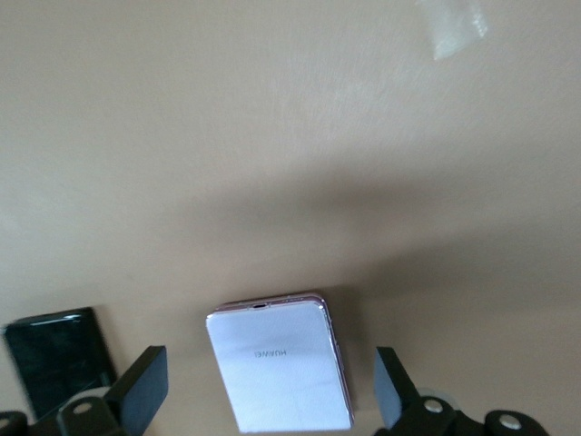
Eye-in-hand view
1. Which is the more faraway one, the longer black slab at pixel (60,354) or the pale lilac-white phone at pixel (280,369)?
The longer black slab is farther.
2. Need depth of the surface at (518,218) from the camera. I need it in m.
0.181 m.
3. Give me the depth of the surface at (562,203). I need it in m.
Approximately 0.176 m.
